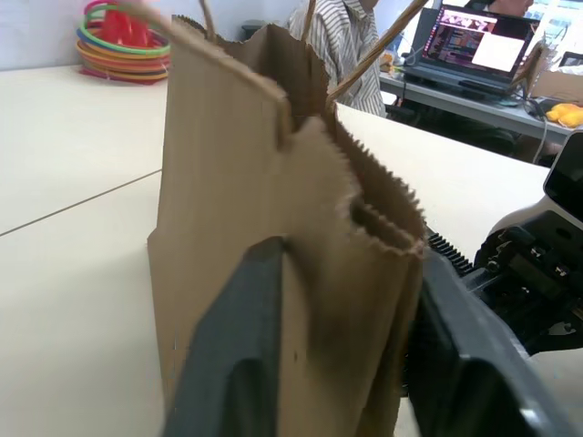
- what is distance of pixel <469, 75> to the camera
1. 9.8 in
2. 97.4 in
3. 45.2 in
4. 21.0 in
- 3. 45.2 in
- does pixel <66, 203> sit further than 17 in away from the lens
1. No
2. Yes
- 1. No
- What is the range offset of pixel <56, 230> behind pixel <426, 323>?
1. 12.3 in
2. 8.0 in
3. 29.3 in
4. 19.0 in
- 2. 8.0 in
